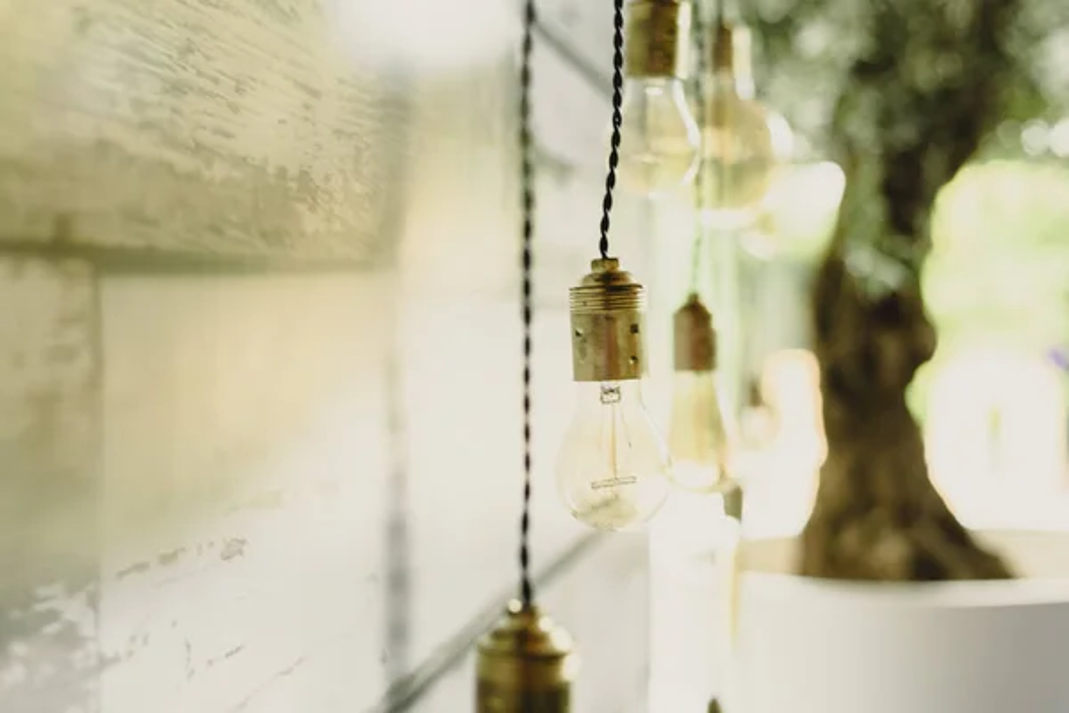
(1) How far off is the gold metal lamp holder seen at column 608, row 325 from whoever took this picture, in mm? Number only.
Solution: 1001
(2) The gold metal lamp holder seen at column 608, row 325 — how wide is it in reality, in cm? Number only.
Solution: 3.6
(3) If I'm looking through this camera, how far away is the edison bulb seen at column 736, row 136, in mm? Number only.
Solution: 1448
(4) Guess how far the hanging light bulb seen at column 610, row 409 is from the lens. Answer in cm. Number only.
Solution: 103.6
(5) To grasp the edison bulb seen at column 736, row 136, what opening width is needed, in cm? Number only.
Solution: 6.5
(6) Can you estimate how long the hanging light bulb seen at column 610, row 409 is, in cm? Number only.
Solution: 13.7
